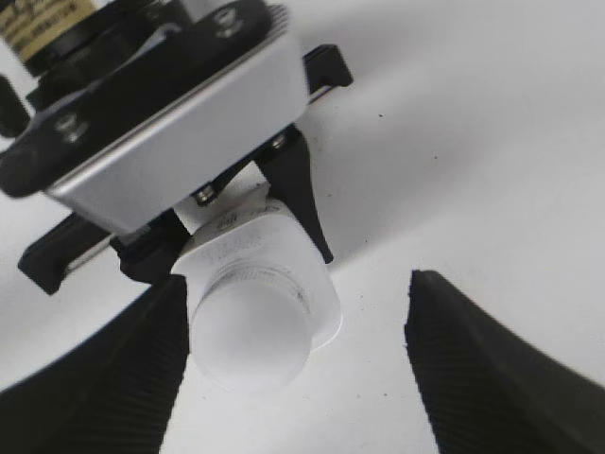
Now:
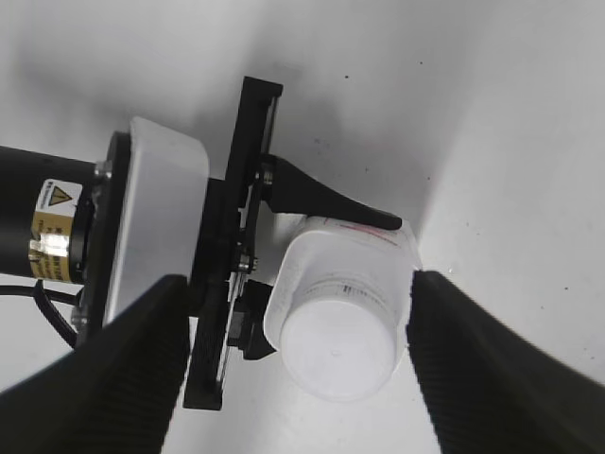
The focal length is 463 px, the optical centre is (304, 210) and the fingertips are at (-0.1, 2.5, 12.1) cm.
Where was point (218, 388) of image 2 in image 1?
[64, 274]
